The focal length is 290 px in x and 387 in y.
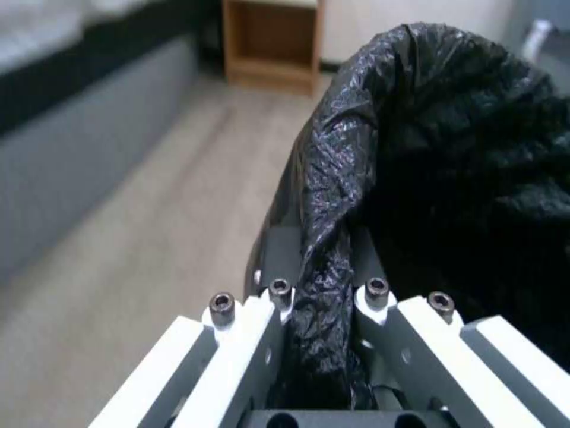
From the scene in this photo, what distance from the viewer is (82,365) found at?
1.488 ft

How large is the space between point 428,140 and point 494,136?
41mm

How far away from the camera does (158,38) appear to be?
2.943ft

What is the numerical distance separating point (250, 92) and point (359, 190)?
4.090 ft

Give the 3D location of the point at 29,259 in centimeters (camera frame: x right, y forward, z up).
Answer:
(-50.3, 56.6, -6.3)

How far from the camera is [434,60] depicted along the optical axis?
0.142m

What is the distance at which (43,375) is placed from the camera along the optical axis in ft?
1.448

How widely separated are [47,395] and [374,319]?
1.738 feet

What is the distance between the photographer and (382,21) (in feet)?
4.571

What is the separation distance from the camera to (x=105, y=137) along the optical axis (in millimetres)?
693

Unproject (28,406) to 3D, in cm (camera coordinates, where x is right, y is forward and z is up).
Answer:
(-36.7, 41.2, -20.2)

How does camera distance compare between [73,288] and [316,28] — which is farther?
[316,28]

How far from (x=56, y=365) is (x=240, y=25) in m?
1.231

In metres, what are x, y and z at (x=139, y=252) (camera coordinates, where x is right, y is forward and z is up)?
(-0.313, 0.618, -0.058)

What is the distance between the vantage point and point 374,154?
12.7cm

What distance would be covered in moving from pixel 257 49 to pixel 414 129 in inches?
58.76

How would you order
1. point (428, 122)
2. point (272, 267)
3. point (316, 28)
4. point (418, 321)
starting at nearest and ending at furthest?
point (418, 321), point (272, 267), point (428, 122), point (316, 28)

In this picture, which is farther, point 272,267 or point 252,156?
point 252,156

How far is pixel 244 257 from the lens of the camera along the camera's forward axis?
632 mm

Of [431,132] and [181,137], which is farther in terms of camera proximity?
[181,137]

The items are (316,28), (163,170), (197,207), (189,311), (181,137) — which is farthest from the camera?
(316,28)

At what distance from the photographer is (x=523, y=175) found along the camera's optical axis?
0.178 m

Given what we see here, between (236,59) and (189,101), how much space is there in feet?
0.950
